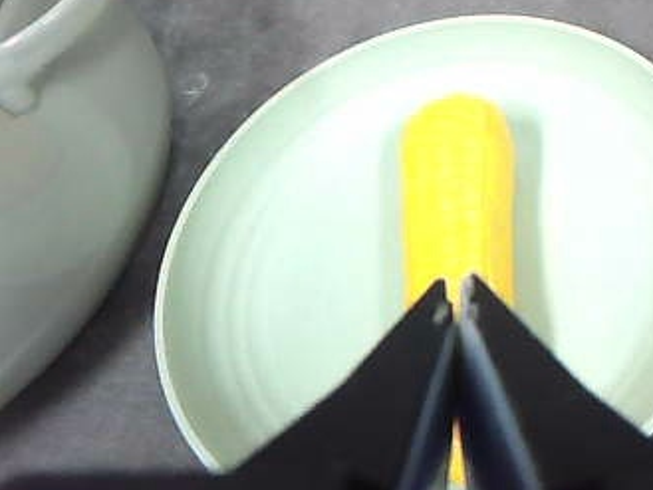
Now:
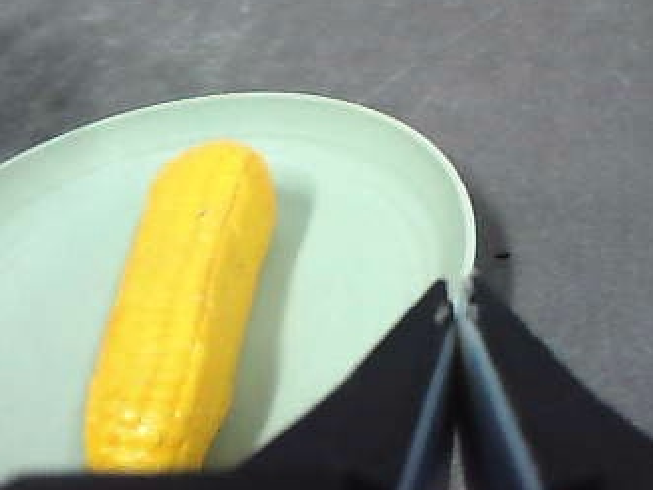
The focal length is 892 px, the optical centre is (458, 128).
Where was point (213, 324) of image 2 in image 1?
hidden
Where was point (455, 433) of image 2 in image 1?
on the gripper
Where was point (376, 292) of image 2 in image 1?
[628, 234]
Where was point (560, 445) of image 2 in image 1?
on the gripper
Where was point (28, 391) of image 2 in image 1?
[334, 348]
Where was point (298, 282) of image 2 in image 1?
[549, 224]
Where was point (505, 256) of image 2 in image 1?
out of view
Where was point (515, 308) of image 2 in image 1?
out of view
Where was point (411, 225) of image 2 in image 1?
[651, 158]
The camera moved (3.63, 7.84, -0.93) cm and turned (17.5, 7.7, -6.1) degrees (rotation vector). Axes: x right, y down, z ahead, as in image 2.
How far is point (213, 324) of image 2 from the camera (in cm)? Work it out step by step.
In image 1: hidden, so can't triangulate
Estimated depth ≈ 25.6 cm
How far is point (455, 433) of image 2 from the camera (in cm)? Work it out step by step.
In image 1: it moves with the camera, so can't triangulate
Estimated depth ≈ 11.8 cm
